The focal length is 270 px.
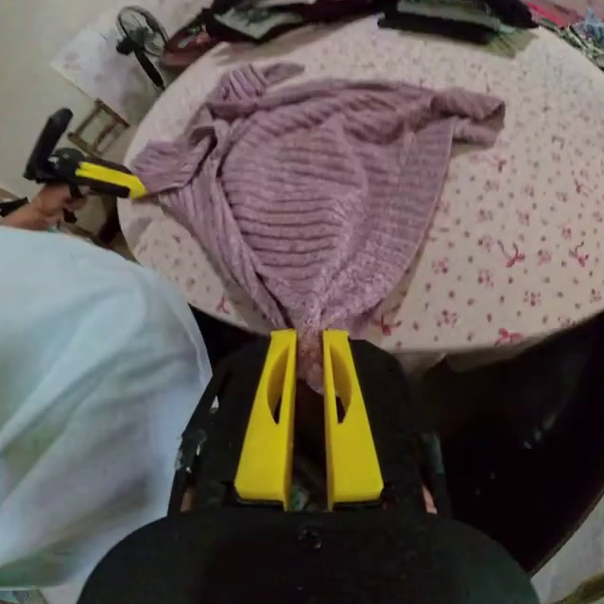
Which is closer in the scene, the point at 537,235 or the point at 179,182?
the point at 537,235

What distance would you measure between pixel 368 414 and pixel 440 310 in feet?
0.66

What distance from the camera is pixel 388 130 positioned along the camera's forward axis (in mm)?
297

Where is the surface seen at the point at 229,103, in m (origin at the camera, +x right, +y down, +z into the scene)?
(-0.127, -0.351, 0.391)

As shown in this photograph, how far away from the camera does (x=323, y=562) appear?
35mm

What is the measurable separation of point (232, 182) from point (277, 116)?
0.13 meters

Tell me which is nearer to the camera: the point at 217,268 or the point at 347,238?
the point at 347,238

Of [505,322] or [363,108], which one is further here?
[363,108]

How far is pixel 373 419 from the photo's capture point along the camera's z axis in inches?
2.86

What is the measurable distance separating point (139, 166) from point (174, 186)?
17.8 cm

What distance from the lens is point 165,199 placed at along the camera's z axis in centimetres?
42.4

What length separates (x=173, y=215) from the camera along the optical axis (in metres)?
0.41

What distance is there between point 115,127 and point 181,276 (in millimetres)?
2040

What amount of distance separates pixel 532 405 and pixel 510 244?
543 millimetres

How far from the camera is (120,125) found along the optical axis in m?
1.45

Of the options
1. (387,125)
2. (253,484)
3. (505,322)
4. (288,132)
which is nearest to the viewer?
(253,484)

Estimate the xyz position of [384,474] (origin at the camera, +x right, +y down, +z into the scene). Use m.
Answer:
(0.021, 0.044, 0.057)

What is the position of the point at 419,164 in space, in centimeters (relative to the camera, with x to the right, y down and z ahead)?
(13.6, -16.5, 27.7)

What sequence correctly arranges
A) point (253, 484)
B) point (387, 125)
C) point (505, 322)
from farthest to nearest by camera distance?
1. point (387, 125)
2. point (505, 322)
3. point (253, 484)

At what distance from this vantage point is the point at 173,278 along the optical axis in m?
0.37

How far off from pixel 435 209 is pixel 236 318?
0.847ft

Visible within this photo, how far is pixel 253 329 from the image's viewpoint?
0.29 meters

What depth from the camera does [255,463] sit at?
0.06m
